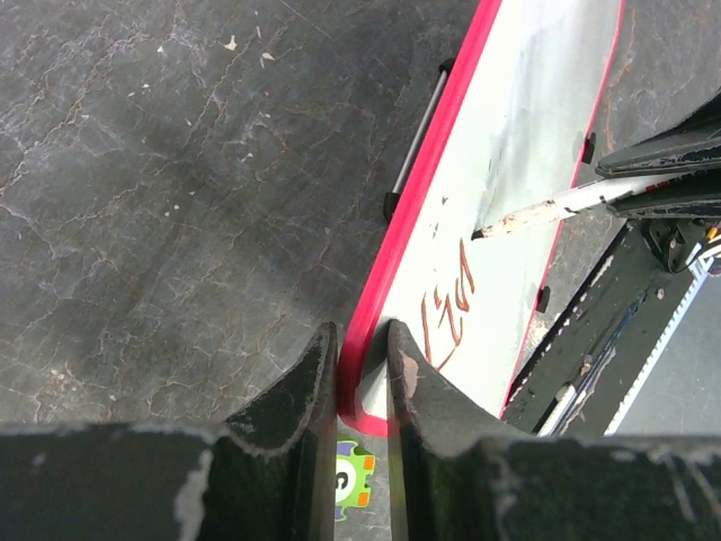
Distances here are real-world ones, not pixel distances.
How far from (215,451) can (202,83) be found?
330mm

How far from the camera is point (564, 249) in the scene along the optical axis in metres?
0.461

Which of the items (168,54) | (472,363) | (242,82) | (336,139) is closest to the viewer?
(472,363)

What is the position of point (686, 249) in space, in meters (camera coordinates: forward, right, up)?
(0.534, 0.365, 0.023)

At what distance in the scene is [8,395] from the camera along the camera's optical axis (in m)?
0.269

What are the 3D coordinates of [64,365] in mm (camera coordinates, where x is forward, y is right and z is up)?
(281, -170, -55)

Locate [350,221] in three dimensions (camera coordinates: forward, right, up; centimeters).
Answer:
(36.5, -0.7, 3.7)

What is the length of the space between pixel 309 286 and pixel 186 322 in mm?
86

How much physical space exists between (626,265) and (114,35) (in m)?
0.492

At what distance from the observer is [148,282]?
0.302m

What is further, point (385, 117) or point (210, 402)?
point (385, 117)

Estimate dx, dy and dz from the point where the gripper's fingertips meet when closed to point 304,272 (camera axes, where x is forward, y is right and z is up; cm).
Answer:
(19.8, -4.0, 1.8)

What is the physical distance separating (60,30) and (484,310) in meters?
0.291

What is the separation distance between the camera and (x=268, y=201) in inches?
13.29

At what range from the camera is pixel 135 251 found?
0.300 metres

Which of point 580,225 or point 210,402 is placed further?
point 580,225

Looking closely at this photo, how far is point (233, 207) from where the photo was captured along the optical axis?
327 millimetres

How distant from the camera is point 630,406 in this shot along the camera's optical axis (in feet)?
1.614

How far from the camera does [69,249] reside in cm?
28.4

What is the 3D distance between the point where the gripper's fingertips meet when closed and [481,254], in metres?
0.087

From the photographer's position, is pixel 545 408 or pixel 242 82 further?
pixel 545 408

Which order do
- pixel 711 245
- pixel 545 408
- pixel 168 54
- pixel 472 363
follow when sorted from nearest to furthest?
pixel 472 363 → pixel 168 54 → pixel 545 408 → pixel 711 245

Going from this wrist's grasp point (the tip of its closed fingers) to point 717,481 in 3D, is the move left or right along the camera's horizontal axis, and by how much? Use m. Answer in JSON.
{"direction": "right", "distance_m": 0.023}

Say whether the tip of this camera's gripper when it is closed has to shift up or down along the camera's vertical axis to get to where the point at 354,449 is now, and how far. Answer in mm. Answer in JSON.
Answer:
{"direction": "down", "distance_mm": 106}

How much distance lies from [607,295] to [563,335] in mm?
73

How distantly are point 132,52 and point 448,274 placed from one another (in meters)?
0.254

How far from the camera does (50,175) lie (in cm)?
28.1
